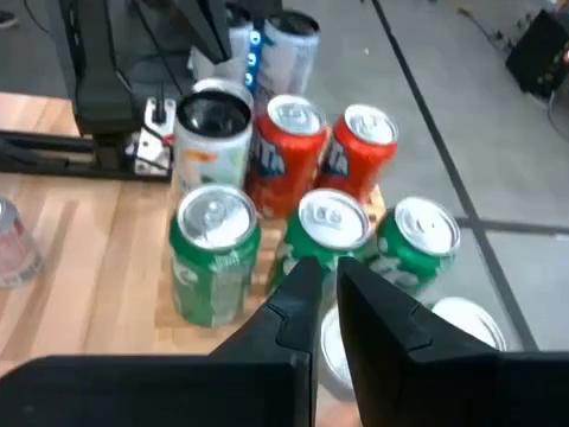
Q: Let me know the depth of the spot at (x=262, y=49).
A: 39.5 centimeters.
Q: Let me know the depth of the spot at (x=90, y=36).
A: 48.1 centimeters.
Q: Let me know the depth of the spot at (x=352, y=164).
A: 36.4 centimeters.
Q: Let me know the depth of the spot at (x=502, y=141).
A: 247.2 centimeters.
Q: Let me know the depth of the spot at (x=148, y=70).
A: 194.6 centimeters.
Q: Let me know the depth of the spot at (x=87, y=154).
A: 63.8 centimeters.
